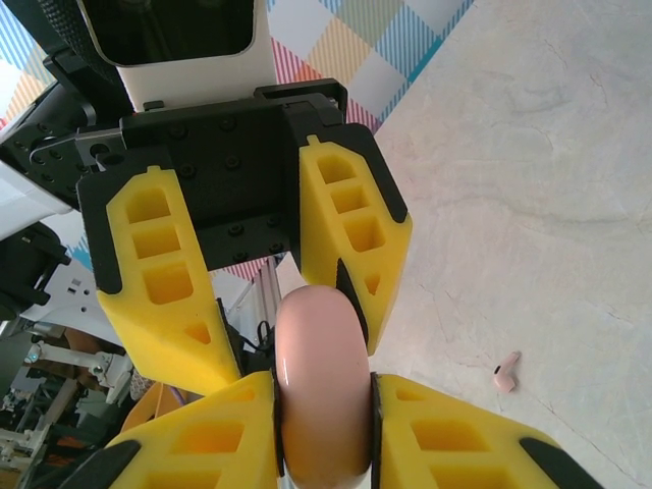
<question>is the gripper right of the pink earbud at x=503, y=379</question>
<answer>No.</answer>
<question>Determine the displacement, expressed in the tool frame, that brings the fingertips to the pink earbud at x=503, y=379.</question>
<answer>Right: 14.2 cm, then down: 16.1 cm, then forward: 16.8 cm.</answer>
